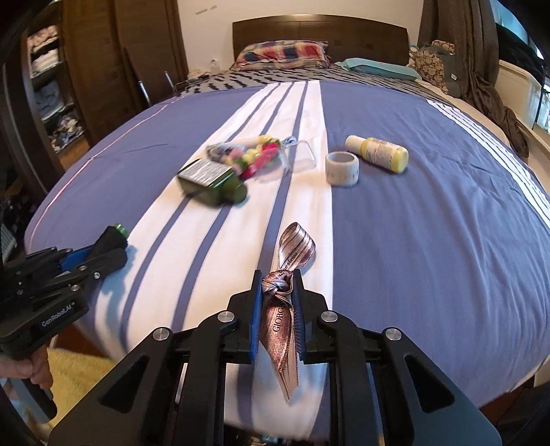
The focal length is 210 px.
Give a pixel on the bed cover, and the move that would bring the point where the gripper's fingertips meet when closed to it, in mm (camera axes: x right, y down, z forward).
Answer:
(430, 223), offset (137, -39, 22)

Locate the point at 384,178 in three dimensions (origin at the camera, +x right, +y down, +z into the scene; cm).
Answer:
(11.8, -5.1, 20.3)

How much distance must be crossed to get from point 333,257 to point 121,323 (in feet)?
0.582

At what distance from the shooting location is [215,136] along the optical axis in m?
0.341

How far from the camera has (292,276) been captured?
114 mm

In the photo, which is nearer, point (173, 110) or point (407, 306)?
point (407, 306)

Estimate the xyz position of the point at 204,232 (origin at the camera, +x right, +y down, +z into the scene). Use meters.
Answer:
(-0.062, 0.006, 0.179)

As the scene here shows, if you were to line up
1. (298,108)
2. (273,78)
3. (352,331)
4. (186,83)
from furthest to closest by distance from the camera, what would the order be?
(186,83) > (273,78) > (298,108) > (352,331)

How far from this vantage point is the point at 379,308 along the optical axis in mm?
115

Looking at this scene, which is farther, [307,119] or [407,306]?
[307,119]

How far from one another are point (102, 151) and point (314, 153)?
580 mm

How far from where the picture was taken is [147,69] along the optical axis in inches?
41.80

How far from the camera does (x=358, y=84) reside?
0.623 m

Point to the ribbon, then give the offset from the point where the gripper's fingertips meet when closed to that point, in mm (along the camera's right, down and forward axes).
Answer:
(287, 308), offset (5, 5, -30)

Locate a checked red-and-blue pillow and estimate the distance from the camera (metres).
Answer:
(282, 53), 1.068 metres

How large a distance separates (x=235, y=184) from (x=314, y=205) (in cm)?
7.6

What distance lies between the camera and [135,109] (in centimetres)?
118.5

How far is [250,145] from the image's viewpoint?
0.247 meters

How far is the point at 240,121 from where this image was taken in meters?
0.381

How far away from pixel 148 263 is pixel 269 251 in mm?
109
